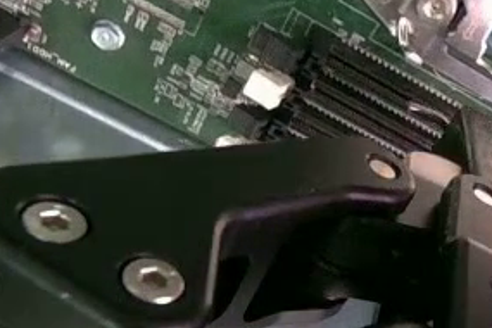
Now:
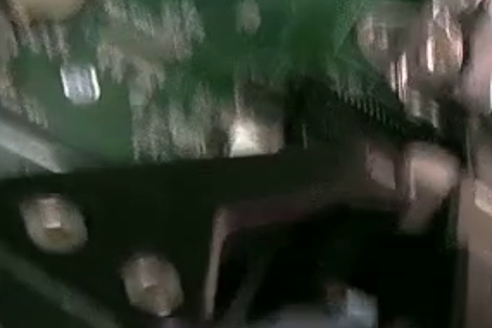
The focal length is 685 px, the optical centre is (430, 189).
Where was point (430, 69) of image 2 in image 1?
[427, 16]
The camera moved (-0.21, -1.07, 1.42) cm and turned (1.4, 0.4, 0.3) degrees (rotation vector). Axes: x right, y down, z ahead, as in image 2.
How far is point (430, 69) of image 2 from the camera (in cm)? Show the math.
In image 1: (427, 16)
Lens distortion: small
With the camera's turn undone = (427, 16) rotated by (-1.4, -0.4, -0.3) degrees = (421, 34)
Parallax in y = 34 - 69 = -35 px
Pixels from centre = 34 - 189 = -155 px
Depth = (focal length · move down - pixels from centre · move ahead) / parallax = (685 · (-1.07) - (-155) · 1.42) / (-35) = (-732.95 - (-220.1)) / (-35) = -512.85 / (-35) = 14.7 cm
